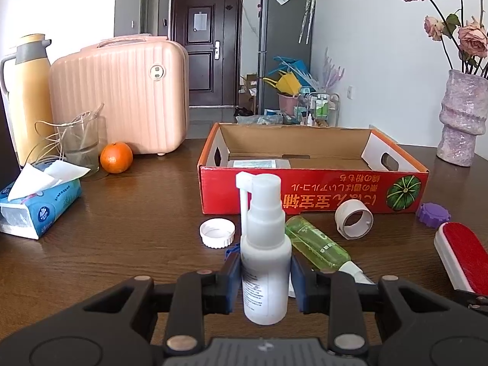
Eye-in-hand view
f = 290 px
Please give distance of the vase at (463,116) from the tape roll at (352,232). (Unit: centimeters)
49 centimeters

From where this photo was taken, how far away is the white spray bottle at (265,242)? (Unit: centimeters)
13 centimeters

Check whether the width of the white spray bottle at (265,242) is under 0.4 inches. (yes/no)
no

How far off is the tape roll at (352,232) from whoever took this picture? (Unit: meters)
0.35 meters

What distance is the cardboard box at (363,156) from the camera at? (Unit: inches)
23 inches

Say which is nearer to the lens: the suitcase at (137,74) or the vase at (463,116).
the suitcase

